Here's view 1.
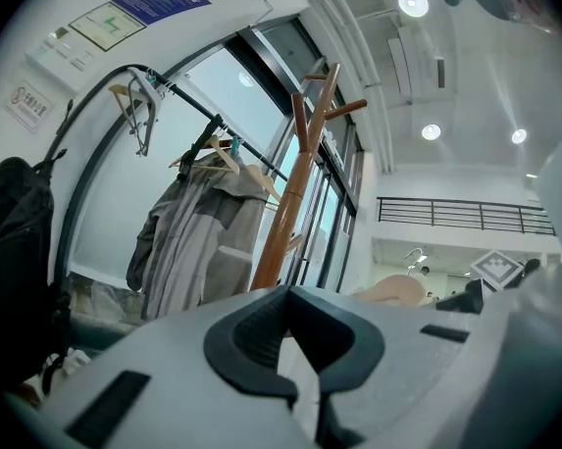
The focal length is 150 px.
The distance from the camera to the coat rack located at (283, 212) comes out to 21.3 cm.
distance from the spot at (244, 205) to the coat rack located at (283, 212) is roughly 27.7 cm
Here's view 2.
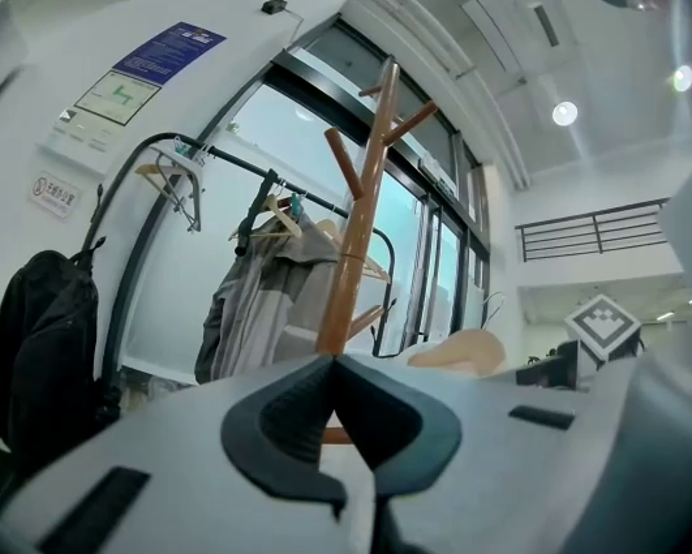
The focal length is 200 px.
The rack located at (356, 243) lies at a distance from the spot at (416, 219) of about 169.5 cm.
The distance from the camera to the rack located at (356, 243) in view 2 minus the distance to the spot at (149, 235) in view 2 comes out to -33.7 cm.
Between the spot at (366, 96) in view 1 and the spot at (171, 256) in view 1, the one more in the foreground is the spot at (171, 256) in view 1.
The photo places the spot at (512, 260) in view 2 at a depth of 285.4 cm.
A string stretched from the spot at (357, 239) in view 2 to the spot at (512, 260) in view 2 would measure 388.0 cm.
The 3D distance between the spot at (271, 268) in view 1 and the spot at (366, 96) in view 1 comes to 407.8 cm.
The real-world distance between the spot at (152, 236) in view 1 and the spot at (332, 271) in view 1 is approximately 267.4 cm.
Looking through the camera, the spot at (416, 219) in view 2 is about 172.5 cm away.
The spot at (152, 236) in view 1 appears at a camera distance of 50.2 cm.
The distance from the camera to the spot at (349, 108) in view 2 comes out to 118.8 cm.
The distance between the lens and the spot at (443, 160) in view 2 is 245.7 cm.
